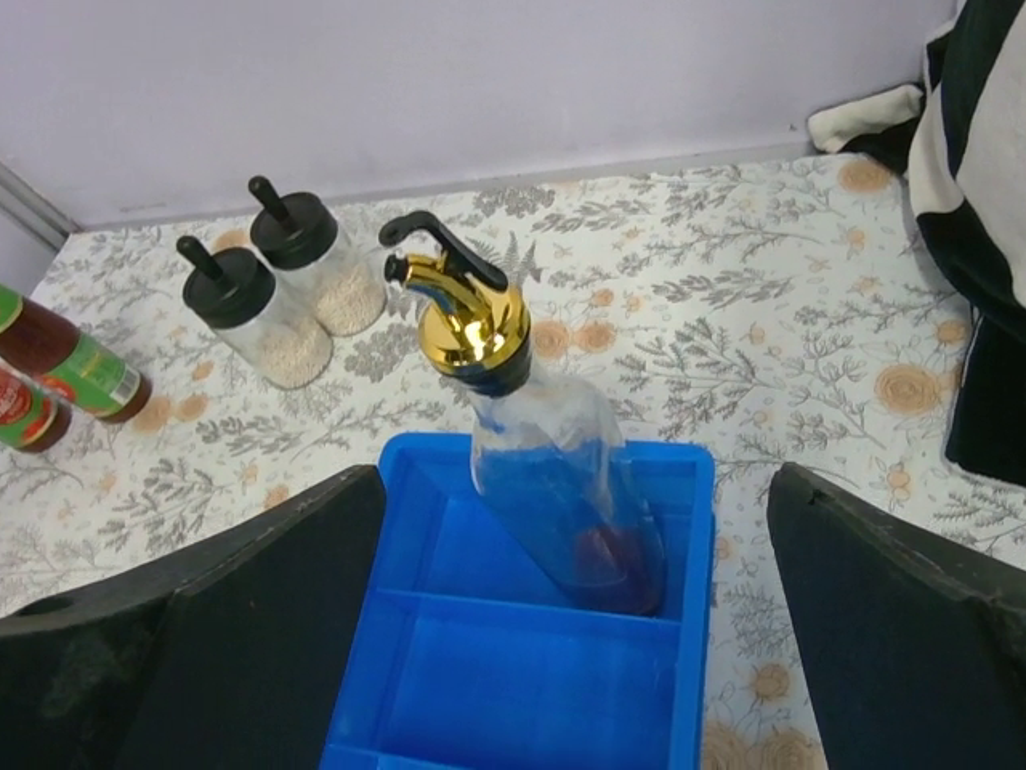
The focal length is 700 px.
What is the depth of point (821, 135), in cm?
59.1
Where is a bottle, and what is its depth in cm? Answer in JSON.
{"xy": [547, 449], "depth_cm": 25.1}
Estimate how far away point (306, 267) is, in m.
0.527
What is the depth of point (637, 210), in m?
0.598
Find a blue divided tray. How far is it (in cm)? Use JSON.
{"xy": [500, 680], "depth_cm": 41.4}
